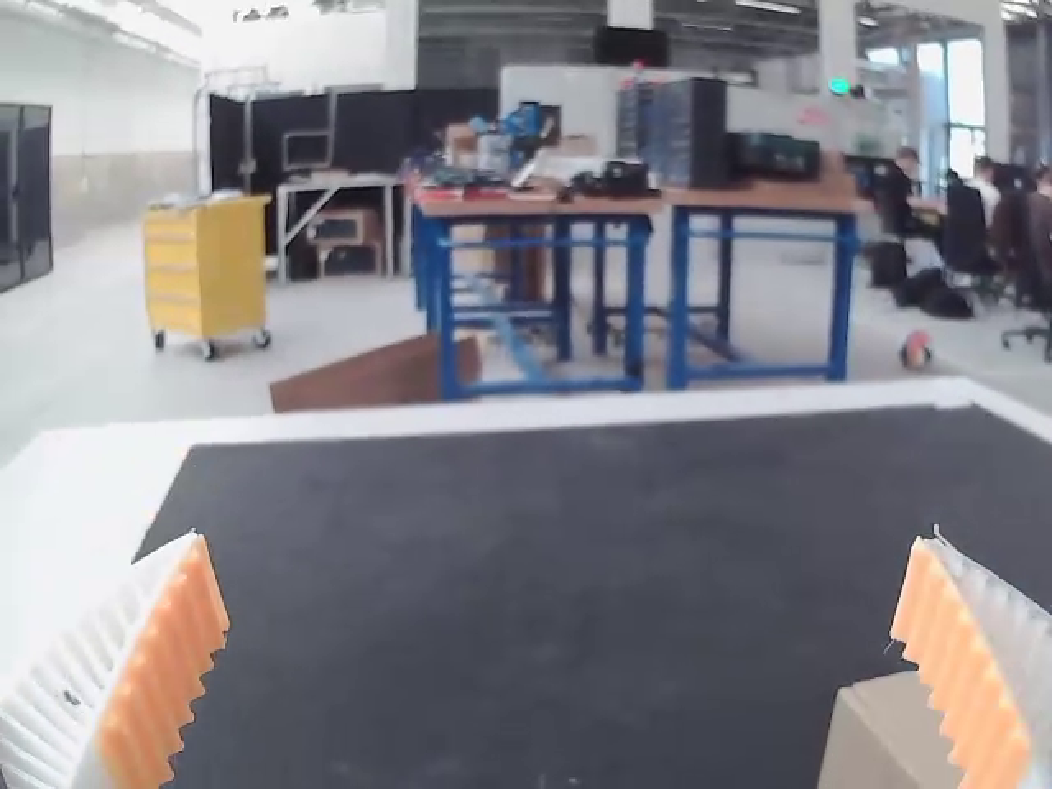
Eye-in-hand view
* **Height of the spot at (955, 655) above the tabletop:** 23 cm
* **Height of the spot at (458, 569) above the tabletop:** 0 cm
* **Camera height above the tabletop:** 30 cm
